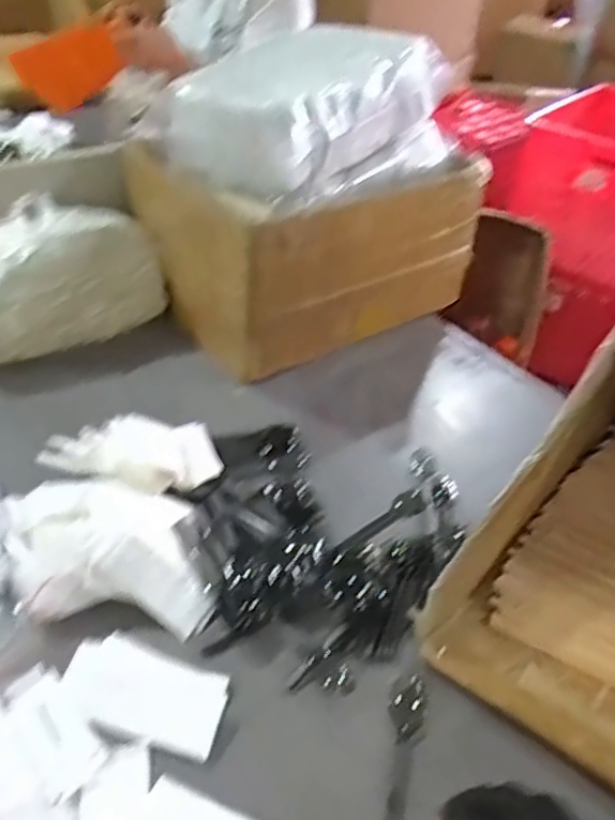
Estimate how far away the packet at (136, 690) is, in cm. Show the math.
Opposite edges: (69, 664), (220, 725)
Real size ≈ 12.6 cm
Size in pixels = √((220 - 69)² + (725 - 664)²) = 163 px
Focal length ≈ 640 px
Distance from the camera = focal length · real size / size in pixels = 640 · 12.6 / 163 = 49.5 cm
